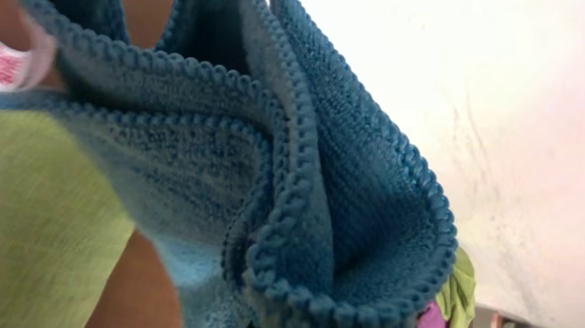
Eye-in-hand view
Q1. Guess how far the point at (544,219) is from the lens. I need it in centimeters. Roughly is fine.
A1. 53 centimeters.

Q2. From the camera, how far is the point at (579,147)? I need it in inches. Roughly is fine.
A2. 14 inches.

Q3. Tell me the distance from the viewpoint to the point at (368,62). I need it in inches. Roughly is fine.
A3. 13 inches.

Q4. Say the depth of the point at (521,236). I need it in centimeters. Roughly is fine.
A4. 60 centimeters.

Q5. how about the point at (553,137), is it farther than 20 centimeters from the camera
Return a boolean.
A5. True

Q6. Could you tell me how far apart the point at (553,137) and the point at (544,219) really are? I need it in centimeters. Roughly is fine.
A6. 24 centimeters.

